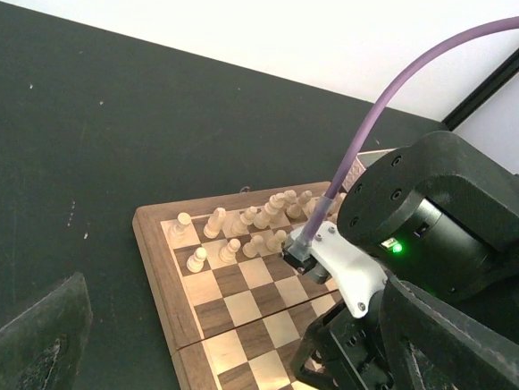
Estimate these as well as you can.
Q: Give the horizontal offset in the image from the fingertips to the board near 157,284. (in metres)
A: I'd say 0.073 m to the left.
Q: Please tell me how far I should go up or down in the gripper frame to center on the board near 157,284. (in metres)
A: It's 0.153 m down.
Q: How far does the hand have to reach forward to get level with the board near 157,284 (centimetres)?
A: Around 17.2 cm to go.
